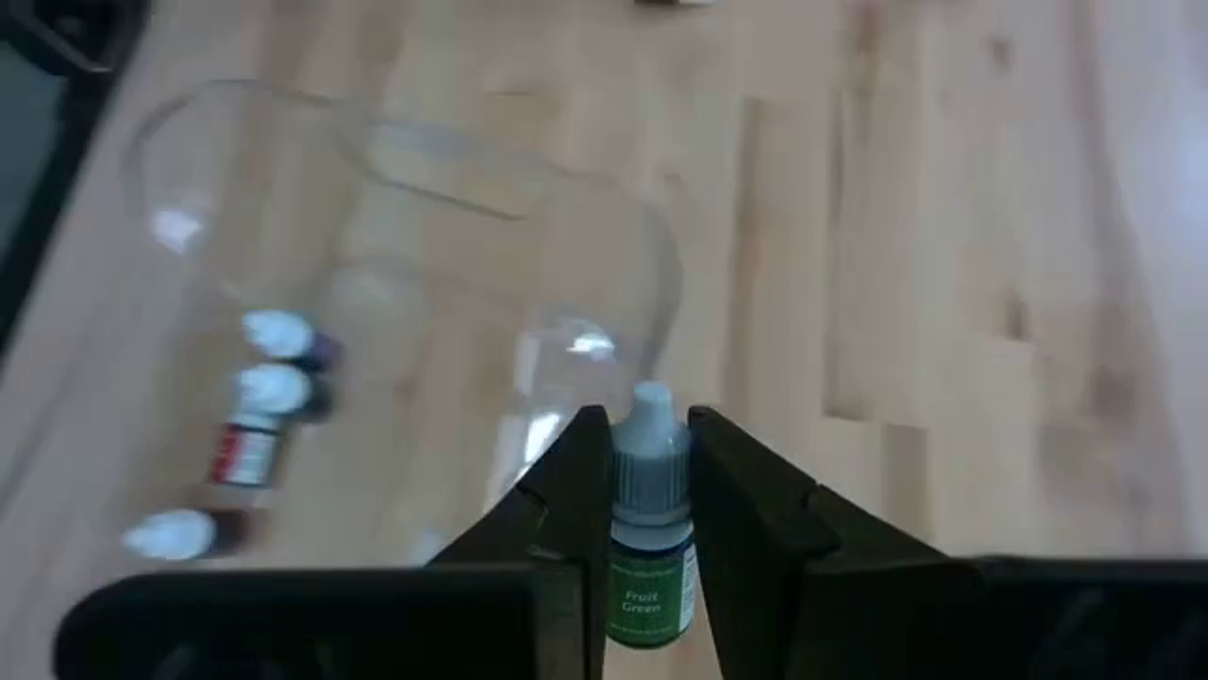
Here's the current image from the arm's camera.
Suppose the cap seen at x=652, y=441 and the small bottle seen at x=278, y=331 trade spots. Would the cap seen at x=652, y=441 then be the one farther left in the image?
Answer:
yes
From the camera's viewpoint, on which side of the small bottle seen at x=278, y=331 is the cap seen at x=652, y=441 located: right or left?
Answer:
right
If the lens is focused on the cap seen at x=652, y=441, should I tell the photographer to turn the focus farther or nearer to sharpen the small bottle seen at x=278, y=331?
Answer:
farther
